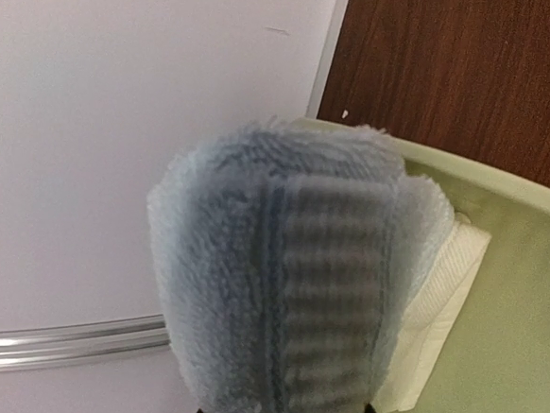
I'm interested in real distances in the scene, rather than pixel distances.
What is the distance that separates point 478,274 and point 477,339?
0.117 ft

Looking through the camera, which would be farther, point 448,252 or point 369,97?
point 369,97

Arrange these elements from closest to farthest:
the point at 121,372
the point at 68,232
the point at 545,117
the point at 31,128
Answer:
1. the point at 545,117
2. the point at 31,128
3. the point at 68,232
4. the point at 121,372

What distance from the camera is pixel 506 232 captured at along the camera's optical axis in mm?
125

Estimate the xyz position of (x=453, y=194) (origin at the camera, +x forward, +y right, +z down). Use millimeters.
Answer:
(151, 95, -7)

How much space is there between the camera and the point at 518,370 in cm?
11.1

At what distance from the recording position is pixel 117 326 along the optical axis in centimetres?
29.7

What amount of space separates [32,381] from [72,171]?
0.731 feet

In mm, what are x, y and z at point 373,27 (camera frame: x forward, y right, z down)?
(197, 70, -129)

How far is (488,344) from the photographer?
128mm

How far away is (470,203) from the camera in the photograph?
0.143 m

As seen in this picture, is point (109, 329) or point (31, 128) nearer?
point (31, 128)

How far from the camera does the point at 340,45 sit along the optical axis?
0.228 m

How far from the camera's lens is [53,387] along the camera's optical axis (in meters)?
0.231

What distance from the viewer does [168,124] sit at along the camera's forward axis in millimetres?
241

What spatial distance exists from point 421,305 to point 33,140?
10.82 inches

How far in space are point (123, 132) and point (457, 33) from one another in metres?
0.240

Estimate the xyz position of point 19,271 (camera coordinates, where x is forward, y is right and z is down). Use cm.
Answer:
(22.3, -23.5, 5.6)

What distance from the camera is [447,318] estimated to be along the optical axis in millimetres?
138

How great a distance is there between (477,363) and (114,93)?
0.295 meters

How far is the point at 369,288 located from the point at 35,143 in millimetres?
249

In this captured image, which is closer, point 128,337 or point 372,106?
point 372,106

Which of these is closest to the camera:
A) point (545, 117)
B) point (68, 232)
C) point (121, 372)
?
point (545, 117)
